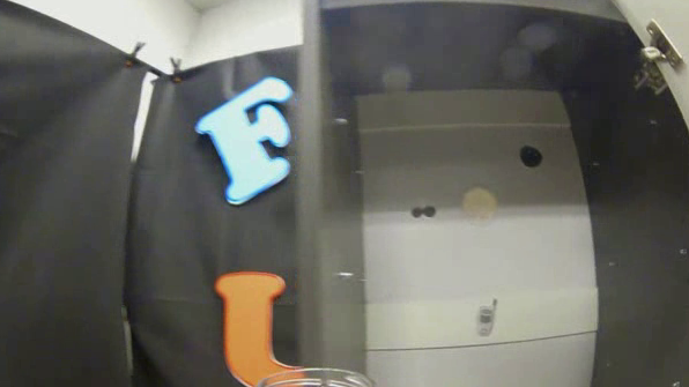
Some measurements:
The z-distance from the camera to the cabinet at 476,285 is 49.2cm.
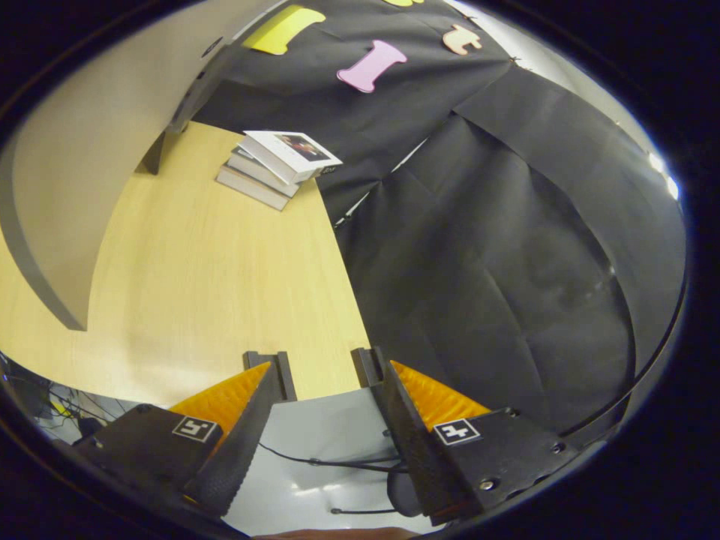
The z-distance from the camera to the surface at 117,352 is 14.7cm.
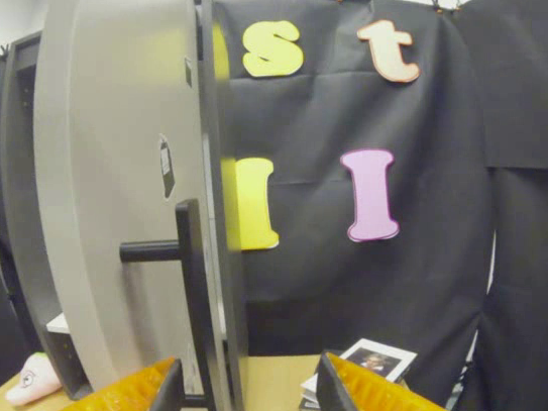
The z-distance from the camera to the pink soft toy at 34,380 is 55.1cm.
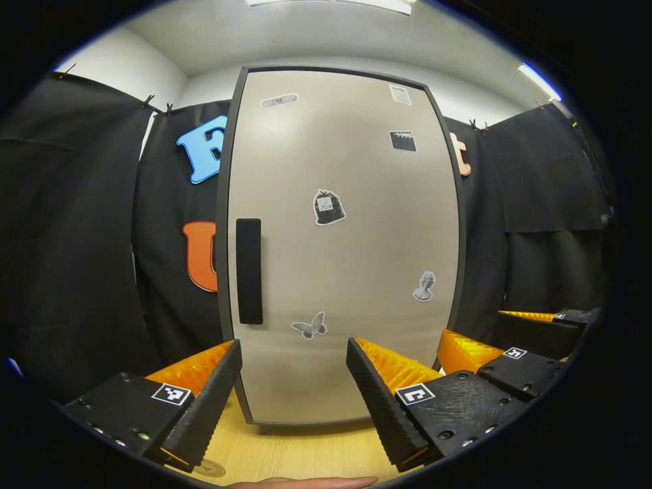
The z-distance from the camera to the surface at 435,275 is 29.7cm.
